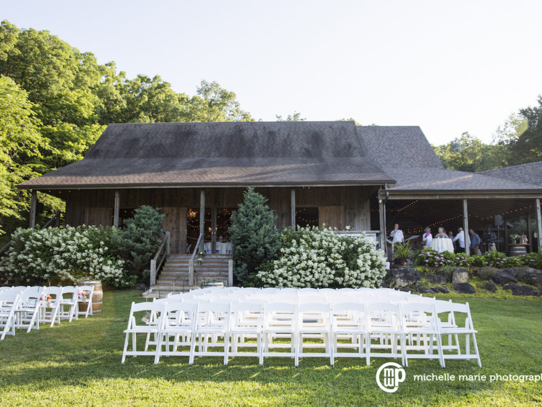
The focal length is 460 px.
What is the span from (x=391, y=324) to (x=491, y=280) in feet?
29.0

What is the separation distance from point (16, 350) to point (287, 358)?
165 inches

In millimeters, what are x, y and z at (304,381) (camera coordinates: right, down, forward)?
(403, 2113, 5484)

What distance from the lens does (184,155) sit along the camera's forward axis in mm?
20348

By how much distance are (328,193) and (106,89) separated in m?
19.6

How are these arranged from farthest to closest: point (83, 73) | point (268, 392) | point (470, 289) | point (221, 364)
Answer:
point (83, 73) → point (470, 289) → point (221, 364) → point (268, 392)

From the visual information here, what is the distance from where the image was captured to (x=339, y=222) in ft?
62.0

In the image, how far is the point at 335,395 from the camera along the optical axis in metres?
5.02

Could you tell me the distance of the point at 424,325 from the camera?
22.9 ft

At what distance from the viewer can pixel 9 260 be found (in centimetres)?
1609

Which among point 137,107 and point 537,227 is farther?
point 137,107

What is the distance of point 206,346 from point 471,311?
24.0 ft

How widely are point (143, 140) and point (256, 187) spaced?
261 inches

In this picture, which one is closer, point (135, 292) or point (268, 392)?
point (268, 392)

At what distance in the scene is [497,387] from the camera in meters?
5.41

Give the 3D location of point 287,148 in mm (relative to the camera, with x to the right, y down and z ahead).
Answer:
(744, -2463, 20615)

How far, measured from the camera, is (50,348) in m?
7.21

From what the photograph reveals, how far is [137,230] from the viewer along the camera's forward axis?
15.8m

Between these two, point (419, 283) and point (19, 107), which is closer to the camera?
point (419, 283)

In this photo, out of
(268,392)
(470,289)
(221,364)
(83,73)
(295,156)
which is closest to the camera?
(268,392)

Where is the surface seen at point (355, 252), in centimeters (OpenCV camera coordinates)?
(275, 161, 1511)

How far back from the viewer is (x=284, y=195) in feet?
63.0

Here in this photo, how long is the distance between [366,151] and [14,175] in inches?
648
